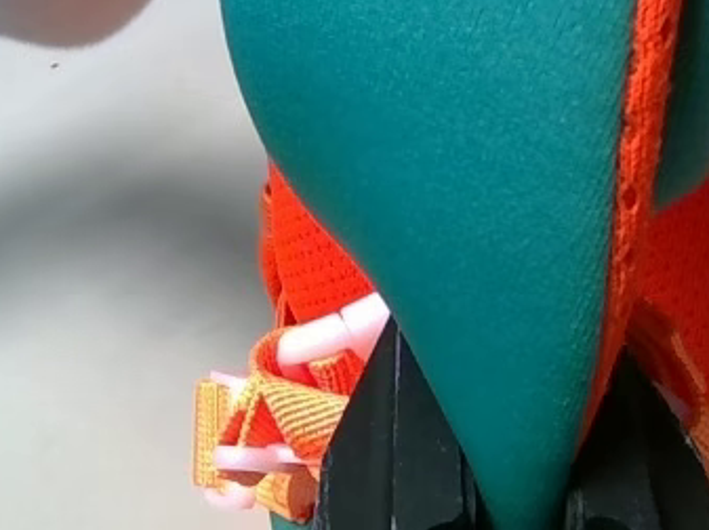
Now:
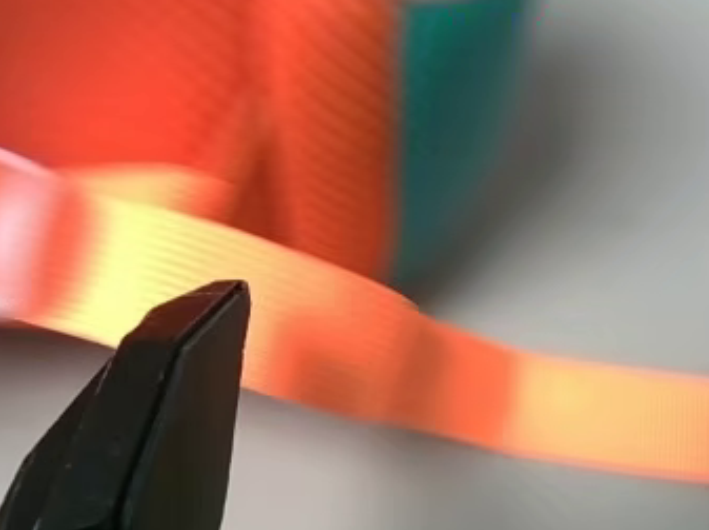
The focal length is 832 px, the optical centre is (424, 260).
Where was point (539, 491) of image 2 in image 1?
out of view
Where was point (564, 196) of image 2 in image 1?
out of view
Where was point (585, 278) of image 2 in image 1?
out of view
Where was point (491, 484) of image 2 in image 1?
out of view
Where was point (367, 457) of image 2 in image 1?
out of view
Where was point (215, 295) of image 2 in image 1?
on the gripper
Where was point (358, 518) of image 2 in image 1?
out of view
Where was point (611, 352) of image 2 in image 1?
out of view
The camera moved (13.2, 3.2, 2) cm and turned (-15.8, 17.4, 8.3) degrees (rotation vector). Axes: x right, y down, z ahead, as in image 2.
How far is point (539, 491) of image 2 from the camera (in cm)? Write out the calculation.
Match in image 1: out of view, so can't triangulate
Depth ≈ 20.4 cm
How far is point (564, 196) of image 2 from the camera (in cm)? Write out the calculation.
Match in image 1: out of view, so can't triangulate
Depth ≈ 24.5 cm
